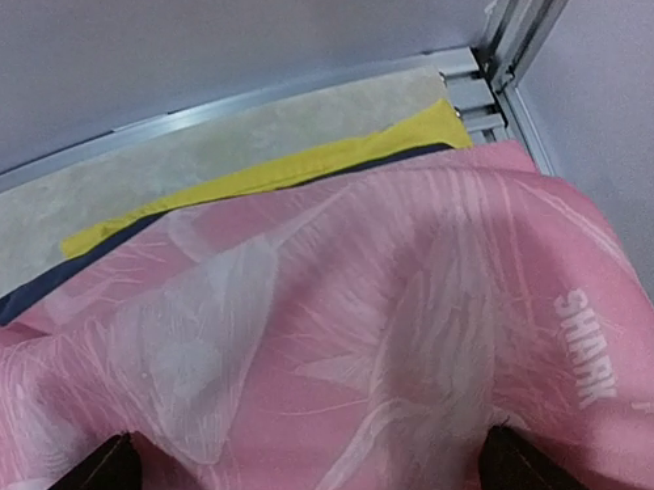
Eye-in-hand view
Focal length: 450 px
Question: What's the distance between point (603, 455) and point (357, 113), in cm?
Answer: ~24.0 cm

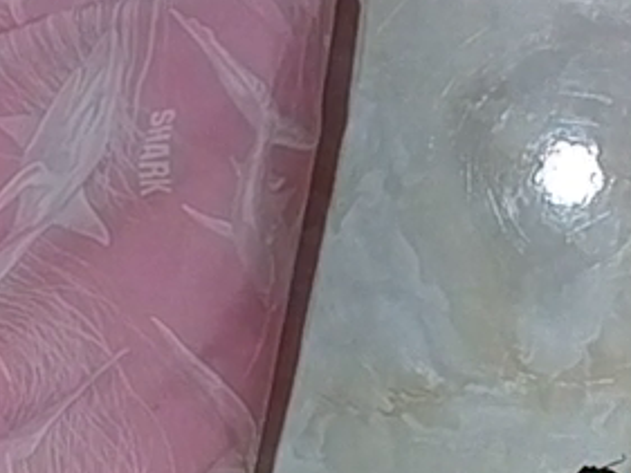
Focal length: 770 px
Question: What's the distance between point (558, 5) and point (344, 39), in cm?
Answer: ~6.6 cm

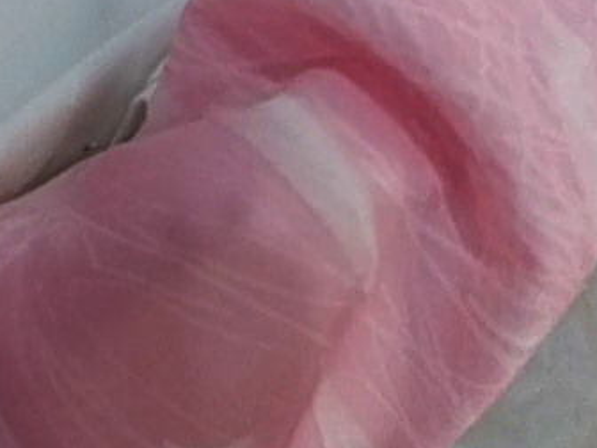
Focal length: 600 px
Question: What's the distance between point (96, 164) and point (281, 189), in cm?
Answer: ~2.3 cm

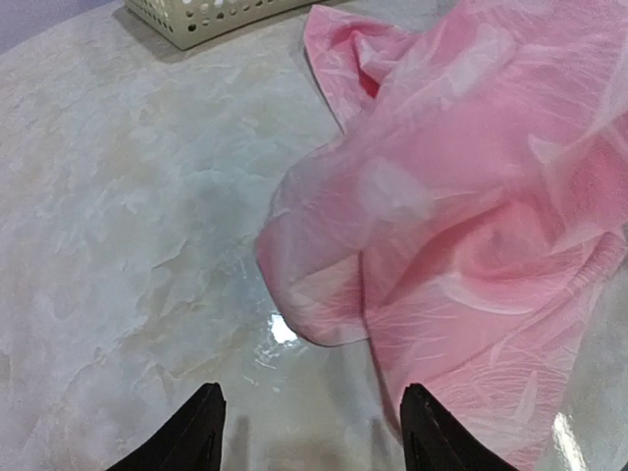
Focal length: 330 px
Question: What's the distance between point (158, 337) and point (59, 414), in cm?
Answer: ~7.8 cm

